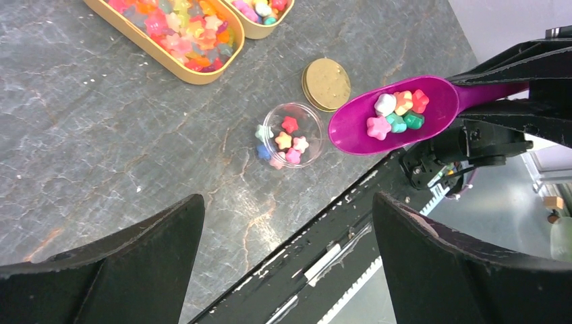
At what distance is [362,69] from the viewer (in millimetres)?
503

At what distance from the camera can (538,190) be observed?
70.3cm

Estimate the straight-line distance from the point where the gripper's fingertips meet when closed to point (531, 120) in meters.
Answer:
0.21

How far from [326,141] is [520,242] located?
53.8 cm

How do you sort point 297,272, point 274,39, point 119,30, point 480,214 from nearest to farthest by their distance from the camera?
point 119,30, point 297,272, point 274,39, point 480,214

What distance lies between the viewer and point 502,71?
0.755 feet

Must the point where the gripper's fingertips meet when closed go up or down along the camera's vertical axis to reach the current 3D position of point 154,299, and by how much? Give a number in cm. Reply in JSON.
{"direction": "down", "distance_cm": 2.6}

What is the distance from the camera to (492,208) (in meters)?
0.61

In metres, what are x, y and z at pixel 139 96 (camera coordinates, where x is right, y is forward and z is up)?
(-0.178, 0.343, 0.078)

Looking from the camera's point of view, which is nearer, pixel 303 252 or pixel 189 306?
pixel 189 306

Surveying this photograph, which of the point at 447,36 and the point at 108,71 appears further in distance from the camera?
the point at 447,36

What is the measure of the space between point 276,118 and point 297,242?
7.00 inches

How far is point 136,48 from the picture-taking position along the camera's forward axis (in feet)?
1.14

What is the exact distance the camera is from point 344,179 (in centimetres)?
45.7

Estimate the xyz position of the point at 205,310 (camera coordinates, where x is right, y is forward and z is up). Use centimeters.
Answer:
(-10.2, 34.7, -17.7)

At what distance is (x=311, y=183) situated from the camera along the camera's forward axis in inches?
16.95

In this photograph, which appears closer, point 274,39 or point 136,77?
point 136,77

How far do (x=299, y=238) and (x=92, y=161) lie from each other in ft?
0.88

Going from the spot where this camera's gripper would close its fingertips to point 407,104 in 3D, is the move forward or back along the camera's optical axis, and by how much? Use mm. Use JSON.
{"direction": "forward", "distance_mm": 125}

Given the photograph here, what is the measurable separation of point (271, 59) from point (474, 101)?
0.894 feet

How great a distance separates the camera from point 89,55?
0.33 meters

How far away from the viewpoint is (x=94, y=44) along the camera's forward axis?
0.33 metres

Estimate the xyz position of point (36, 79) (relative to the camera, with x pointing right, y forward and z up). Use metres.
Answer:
(-0.265, 0.301, 0.087)

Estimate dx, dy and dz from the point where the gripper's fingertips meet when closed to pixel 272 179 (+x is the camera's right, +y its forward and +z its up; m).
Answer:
(-0.023, 0.255, -0.004)

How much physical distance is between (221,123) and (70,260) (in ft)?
1.06

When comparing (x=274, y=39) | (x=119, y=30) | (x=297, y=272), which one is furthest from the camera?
(x=274, y=39)
